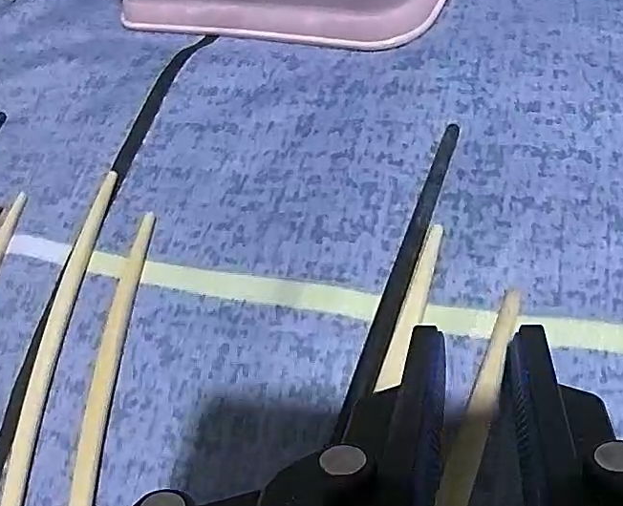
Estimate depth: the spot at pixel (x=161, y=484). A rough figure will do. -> I'd estimate 5 inches.
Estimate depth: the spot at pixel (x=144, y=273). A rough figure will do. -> I'd estimate 6 inches.
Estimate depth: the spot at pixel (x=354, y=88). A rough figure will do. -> I'd estimate 7 inches.
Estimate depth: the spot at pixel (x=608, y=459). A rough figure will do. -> I'd estimate 3 inches.
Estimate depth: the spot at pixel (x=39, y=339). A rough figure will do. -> I'd estimate 6 inches.
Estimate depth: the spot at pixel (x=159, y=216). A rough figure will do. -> I'd estimate 7 inches.
